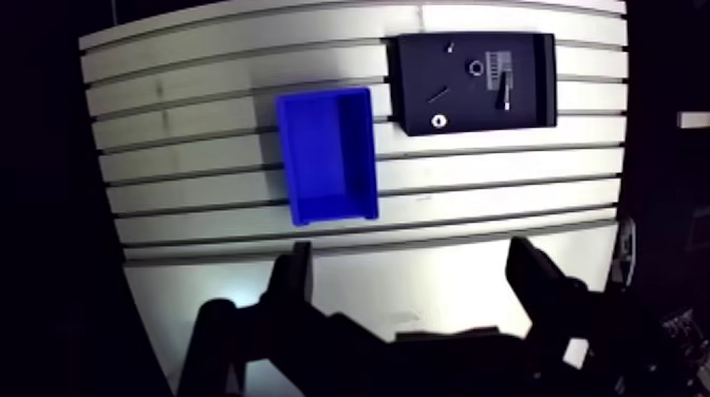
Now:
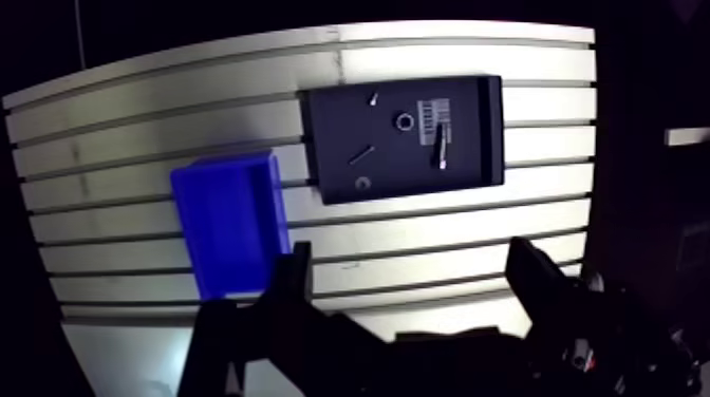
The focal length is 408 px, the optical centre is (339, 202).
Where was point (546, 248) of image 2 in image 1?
[588, 190]
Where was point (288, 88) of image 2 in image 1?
[377, 33]
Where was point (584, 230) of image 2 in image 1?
[619, 177]
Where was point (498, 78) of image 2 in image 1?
[551, 36]
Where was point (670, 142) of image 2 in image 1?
[682, 124]
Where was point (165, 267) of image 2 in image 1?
[245, 201]
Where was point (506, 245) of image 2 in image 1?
[555, 184]
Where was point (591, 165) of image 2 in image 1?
[624, 118]
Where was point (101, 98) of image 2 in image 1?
[192, 37]
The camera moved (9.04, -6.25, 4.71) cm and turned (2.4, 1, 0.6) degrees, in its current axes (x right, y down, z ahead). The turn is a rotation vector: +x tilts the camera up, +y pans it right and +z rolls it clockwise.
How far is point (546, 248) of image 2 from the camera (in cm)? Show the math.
In image 1: (588, 190)
Lens distortion: too large to triangulate
Depth ~ 50.2 cm
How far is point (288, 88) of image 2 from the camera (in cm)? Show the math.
In image 1: (377, 33)
Lens distortion: too large to triangulate
Depth ~ 42.8 cm
